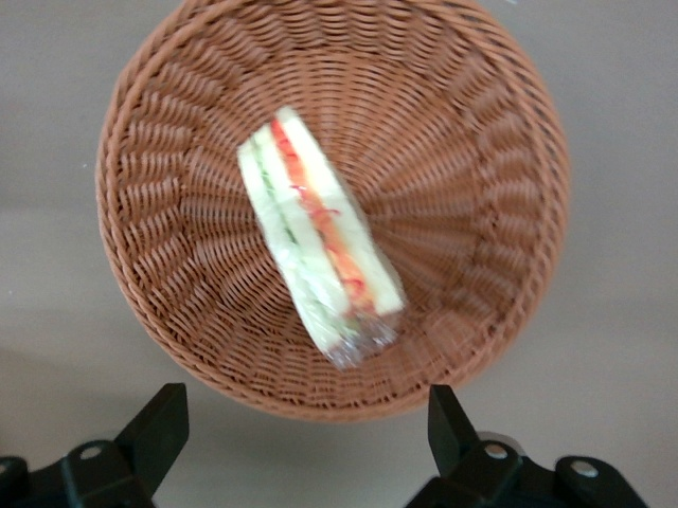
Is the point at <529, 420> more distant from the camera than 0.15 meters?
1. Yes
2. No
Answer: 1
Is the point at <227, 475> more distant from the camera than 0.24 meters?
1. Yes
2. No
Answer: 1
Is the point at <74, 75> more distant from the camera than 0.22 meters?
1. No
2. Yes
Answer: 2
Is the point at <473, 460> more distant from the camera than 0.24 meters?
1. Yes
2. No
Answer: 2
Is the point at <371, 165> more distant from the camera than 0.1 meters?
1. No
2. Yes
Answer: 2
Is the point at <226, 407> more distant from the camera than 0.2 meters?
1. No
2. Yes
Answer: 2
